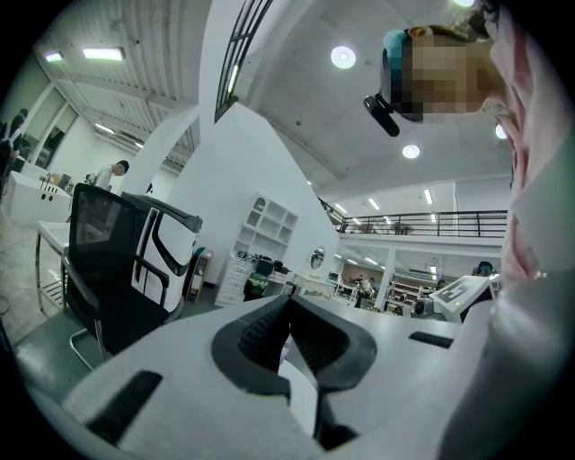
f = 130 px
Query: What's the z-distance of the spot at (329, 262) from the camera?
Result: 3.443 meters
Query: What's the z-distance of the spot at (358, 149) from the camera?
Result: 4.759 meters
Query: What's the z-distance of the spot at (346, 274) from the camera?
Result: 6.504 meters
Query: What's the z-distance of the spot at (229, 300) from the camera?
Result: 1.704 meters
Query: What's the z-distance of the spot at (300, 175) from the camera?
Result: 2.917 meters
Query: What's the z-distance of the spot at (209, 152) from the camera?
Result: 2.012 meters
